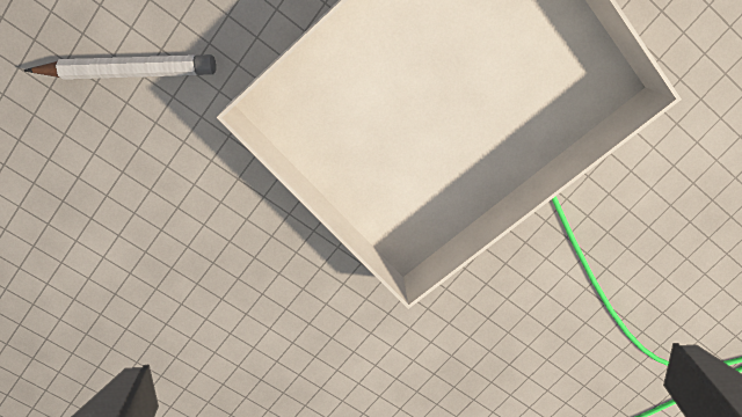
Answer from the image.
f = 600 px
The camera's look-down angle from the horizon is 68°.
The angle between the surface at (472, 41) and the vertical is 90°.
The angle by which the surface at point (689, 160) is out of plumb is 90°.
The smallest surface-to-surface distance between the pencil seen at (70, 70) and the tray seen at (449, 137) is 15 mm.
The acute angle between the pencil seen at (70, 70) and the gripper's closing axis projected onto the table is 0°.
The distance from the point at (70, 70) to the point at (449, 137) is 193 mm.
